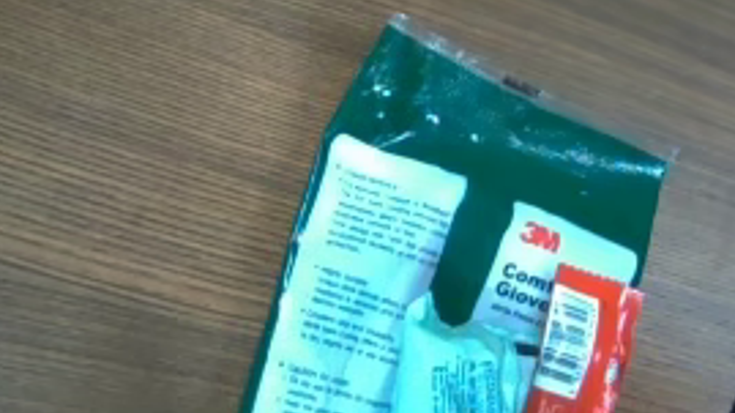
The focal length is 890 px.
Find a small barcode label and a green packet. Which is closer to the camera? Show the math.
Small barcode label: at (572, 329), depth ≈ 27.9 cm
Green packet: at (474, 192), depth ≈ 31.3 cm
Depths: 27.9 < 31.3
Answer: small barcode label
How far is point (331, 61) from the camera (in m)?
0.316
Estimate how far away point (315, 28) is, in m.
0.315
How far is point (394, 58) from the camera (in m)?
0.315
